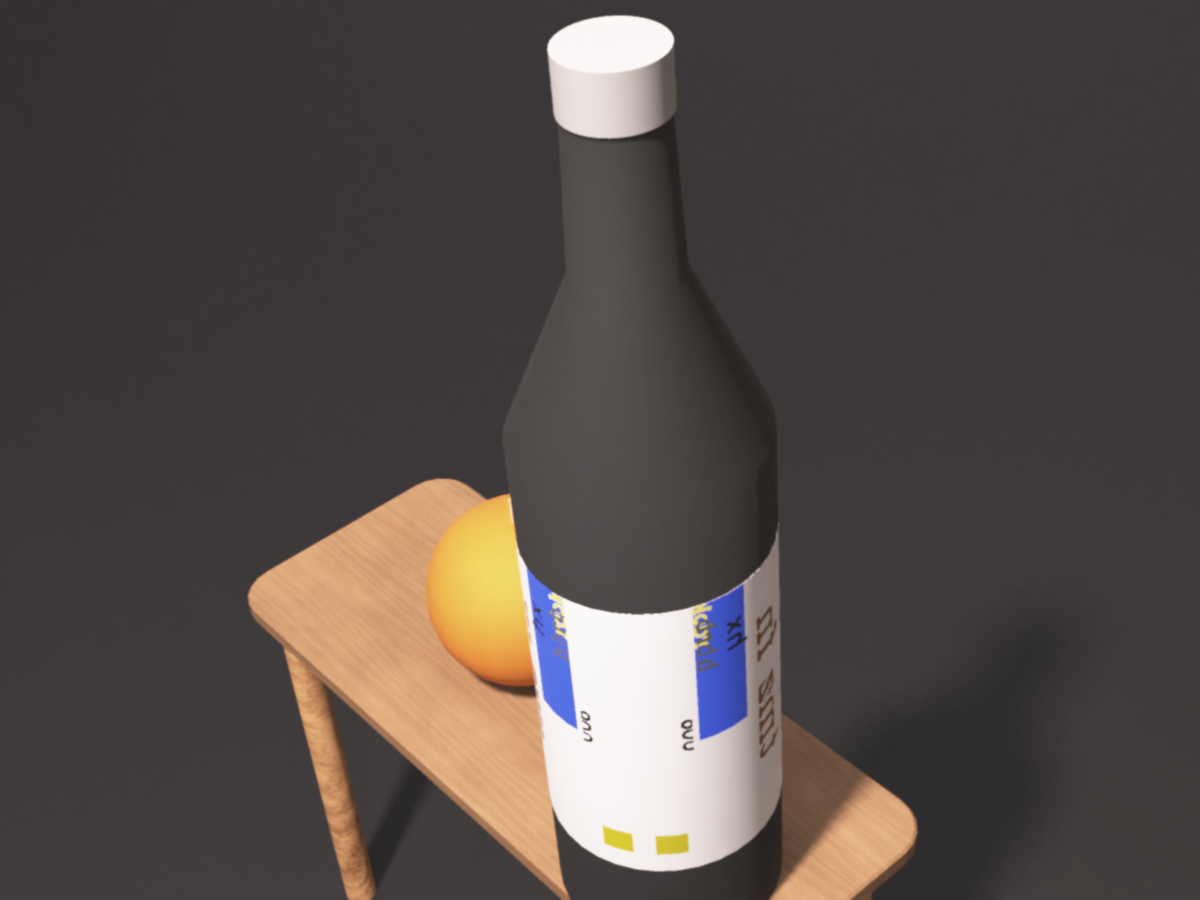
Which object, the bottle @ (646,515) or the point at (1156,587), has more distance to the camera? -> In this photo, of the bottle @ (646,515) and the point at (1156,587), the more distant one is the point at (1156,587).
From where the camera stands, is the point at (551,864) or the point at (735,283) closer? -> The nearer to the camera, of the point at (551,864) and the point at (735,283), is the point at (551,864).
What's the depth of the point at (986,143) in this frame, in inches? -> In camera coordinates, the point at (986,143) has a depth of 52.5 inches.
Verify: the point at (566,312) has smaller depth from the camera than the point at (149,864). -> Yes
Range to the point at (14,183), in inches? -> From the lens, the point at (14,183) is about 54.8 inches away.
